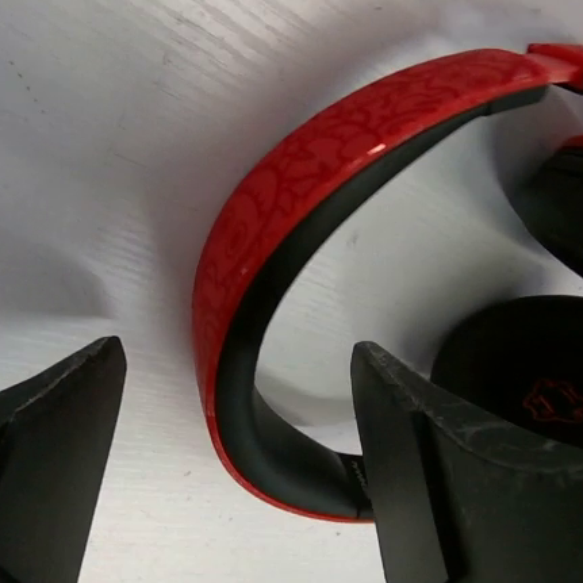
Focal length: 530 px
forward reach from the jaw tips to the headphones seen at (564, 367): 0.015 m
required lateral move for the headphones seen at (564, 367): right
